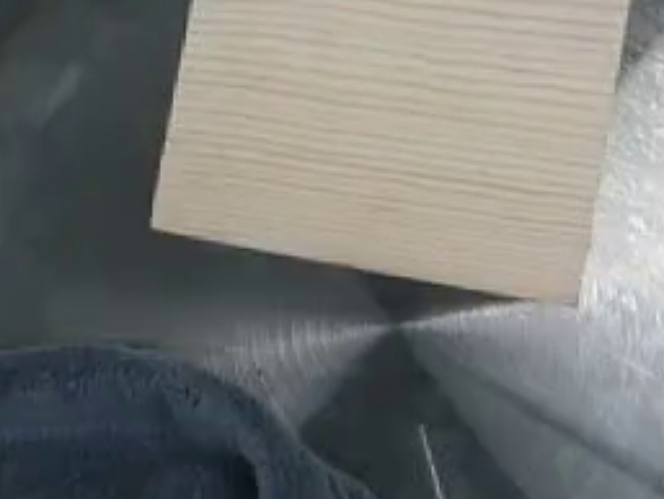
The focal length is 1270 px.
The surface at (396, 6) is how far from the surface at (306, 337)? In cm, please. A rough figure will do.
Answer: About 11 centimetres
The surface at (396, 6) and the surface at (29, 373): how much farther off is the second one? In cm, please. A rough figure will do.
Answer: About 7 centimetres
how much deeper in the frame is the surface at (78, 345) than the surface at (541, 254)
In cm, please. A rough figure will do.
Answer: About 8 centimetres
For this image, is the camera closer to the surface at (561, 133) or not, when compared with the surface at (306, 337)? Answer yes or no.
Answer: Yes
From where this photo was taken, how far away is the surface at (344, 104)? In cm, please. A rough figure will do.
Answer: About 23 centimetres
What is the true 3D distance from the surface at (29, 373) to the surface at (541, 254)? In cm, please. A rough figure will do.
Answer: About 13 centimetres
